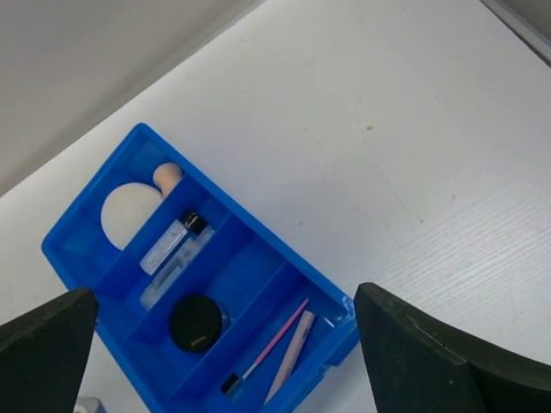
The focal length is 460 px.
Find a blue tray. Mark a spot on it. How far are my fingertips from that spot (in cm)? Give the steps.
Where the fingertips would meet: at (224, 294), depth ≈ 14.9 cm
Blue tray: at (246, 269), depth ≈ 50.0 cm
Ahead = object depth - fingertip depth = 50.0 - 14.9 = 35.1 cm
Right of the fingertips ≈ 1.2 cm
Down from the fingertips ≈ 1.8 cm
Total distance = √(ahead² + right² + down²) = √(35.1² + 1.2² + 1.8²) = 35.2 cm
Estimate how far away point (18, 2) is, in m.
0.54
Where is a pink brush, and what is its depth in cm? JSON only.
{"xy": [234, 382], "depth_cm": 46.5}
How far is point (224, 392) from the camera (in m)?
0.47
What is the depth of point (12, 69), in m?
0.60
